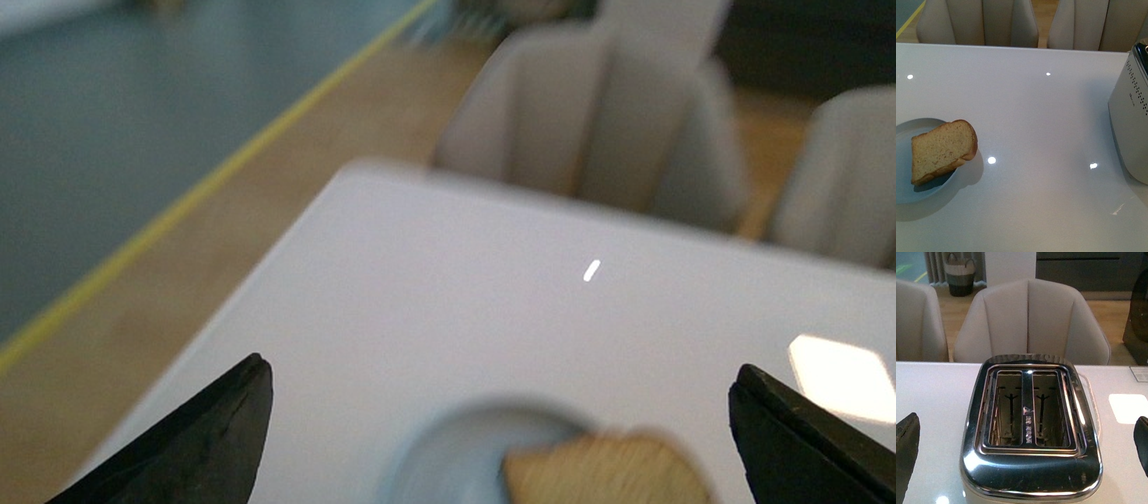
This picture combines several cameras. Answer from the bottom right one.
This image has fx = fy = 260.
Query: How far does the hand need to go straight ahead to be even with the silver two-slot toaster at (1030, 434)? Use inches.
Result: Around 5.3 inches forward.
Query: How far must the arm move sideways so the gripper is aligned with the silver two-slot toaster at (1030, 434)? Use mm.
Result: 20 millimetres right, approximately.
